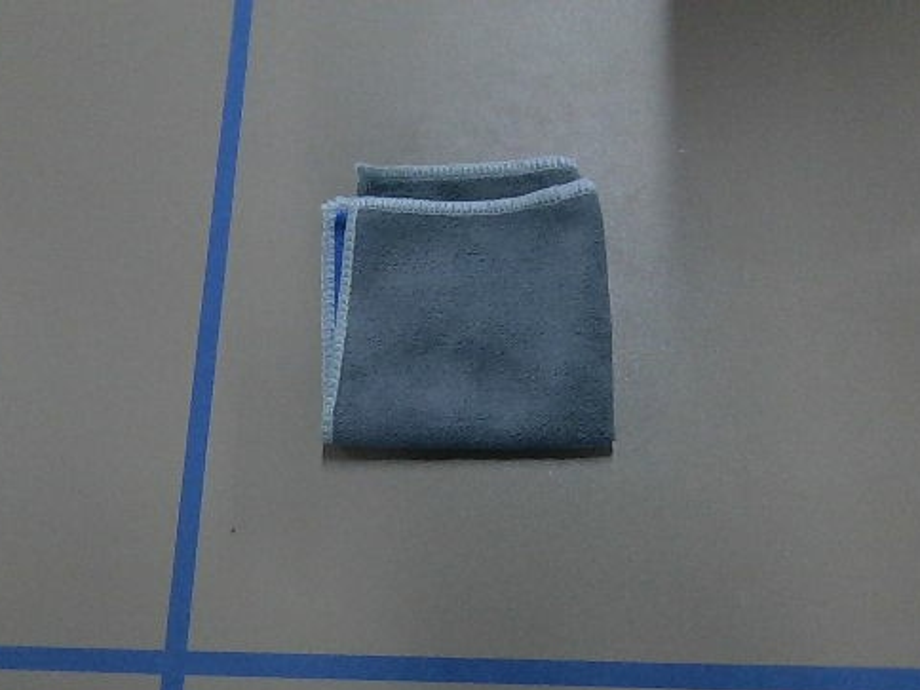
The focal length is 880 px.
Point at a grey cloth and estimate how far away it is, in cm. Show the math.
Pixel: (472, 308)
Opposite edges: (464, 165), (468, 457)
Apparent span = sqrt((468 - 464)^2 + (457 - 165)^2) = 292 px
True span ≈ 13.8 cm
Depth = focal length * true span / apparent span = 880 * 13.8 / 292 = 41.6 cm
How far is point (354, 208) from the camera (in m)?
0.40
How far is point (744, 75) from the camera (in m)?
0.41
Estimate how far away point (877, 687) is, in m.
0.34
